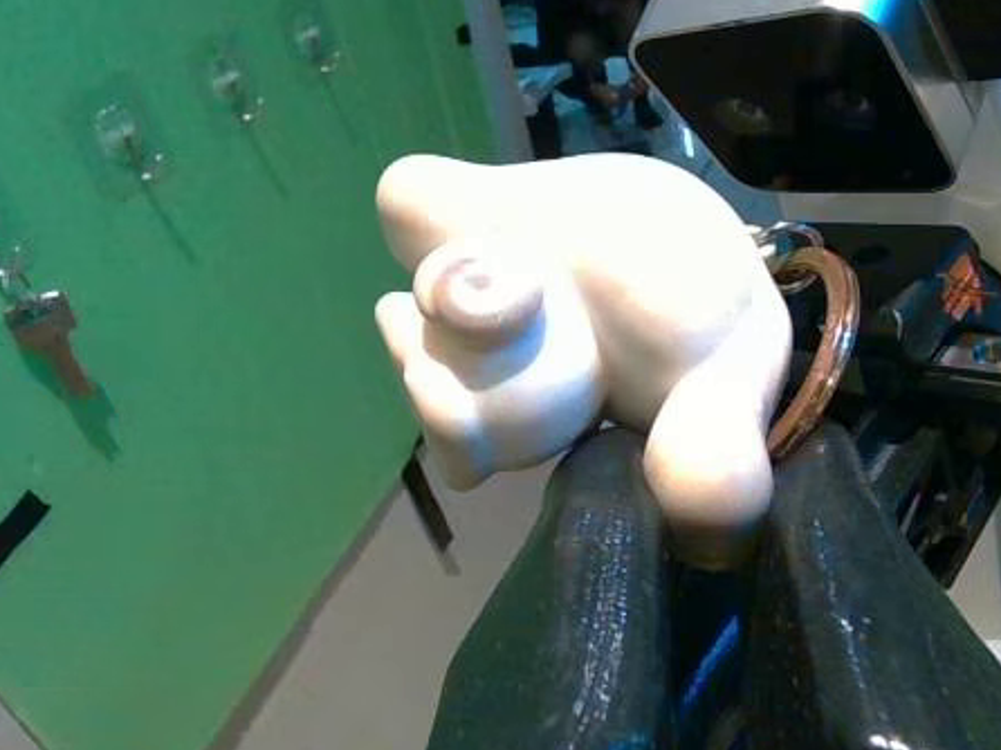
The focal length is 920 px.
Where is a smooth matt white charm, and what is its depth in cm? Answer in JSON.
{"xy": [589, 324], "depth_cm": 9.4}
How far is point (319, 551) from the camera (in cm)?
60.5
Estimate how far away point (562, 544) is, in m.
0.07
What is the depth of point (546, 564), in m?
0.07
